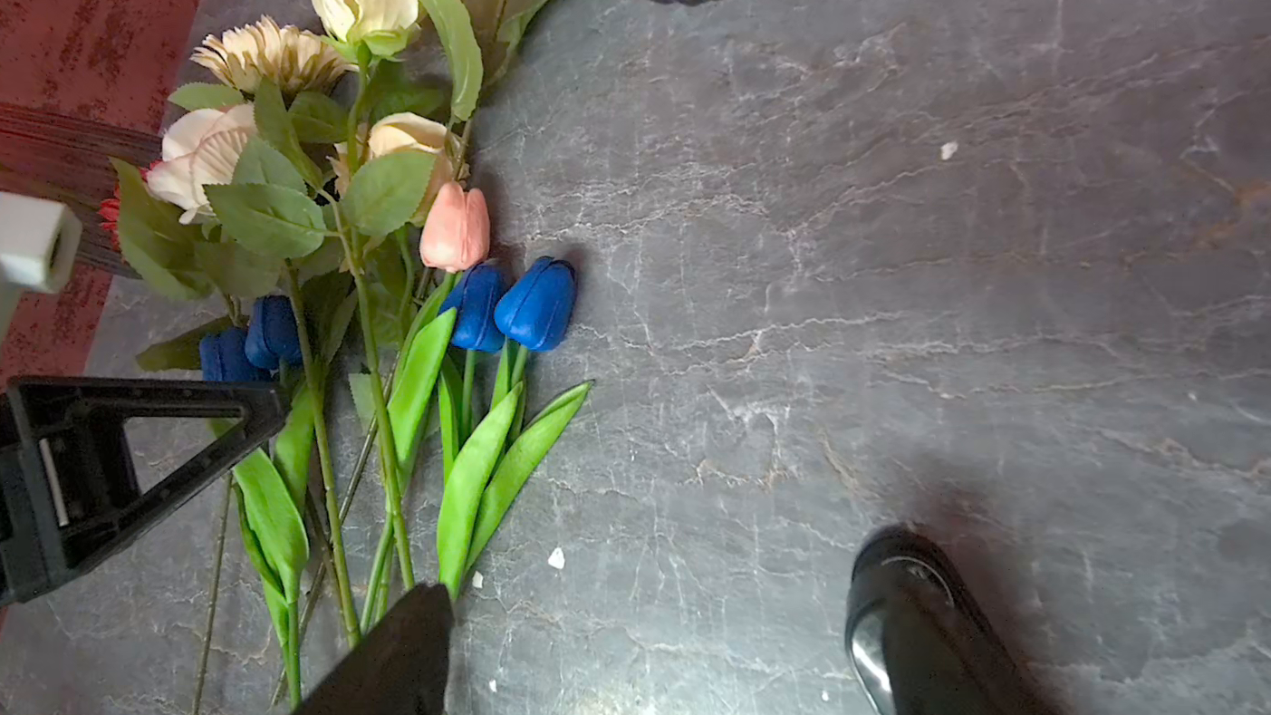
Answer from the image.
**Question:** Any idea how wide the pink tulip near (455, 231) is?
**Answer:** 3.4 cm

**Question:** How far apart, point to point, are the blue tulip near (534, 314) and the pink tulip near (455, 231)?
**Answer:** 7.1 cm

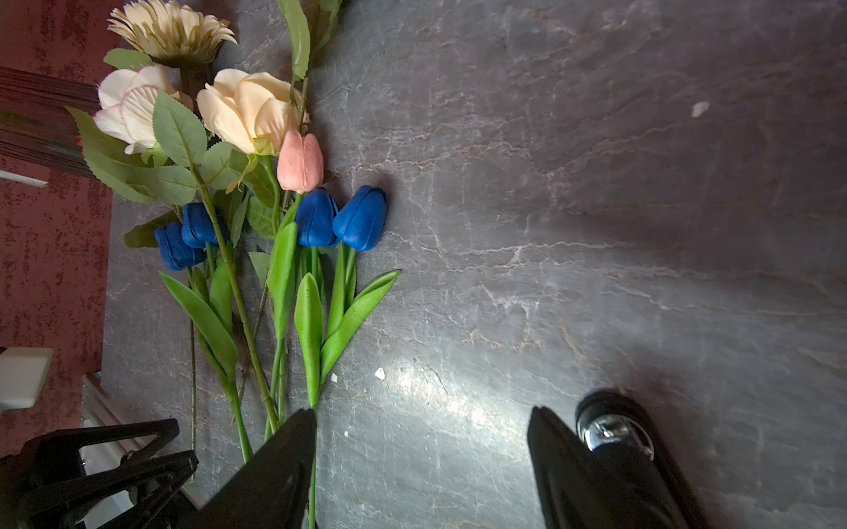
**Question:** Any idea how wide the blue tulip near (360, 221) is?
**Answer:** 3.0 cm

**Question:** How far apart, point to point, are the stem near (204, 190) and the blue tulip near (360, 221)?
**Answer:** 18.0 cm

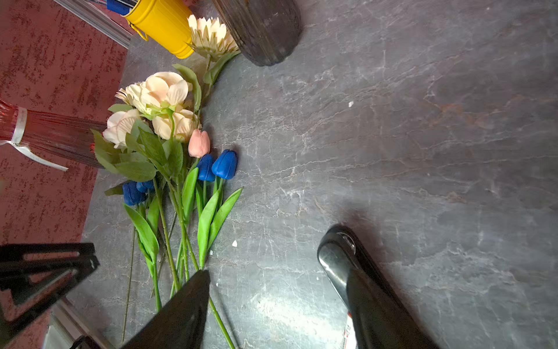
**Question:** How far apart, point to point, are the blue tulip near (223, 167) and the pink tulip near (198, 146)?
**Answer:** 7.0 cm

